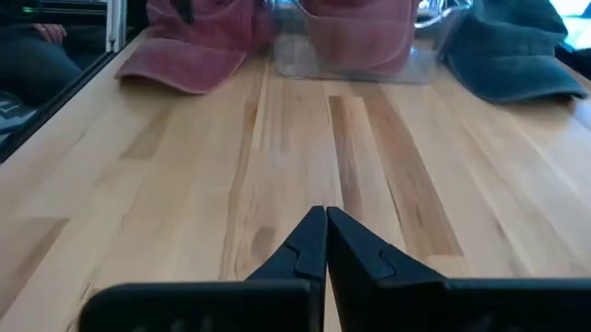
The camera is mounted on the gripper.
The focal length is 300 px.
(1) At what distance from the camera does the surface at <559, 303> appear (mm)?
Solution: 35 mm
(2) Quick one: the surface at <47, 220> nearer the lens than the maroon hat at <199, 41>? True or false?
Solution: true
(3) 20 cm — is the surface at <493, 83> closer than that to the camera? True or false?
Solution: false
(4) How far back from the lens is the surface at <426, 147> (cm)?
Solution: 32.2 cm
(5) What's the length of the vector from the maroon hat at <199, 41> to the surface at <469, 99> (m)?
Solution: 0.368 m
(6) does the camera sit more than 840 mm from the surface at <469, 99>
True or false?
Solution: false
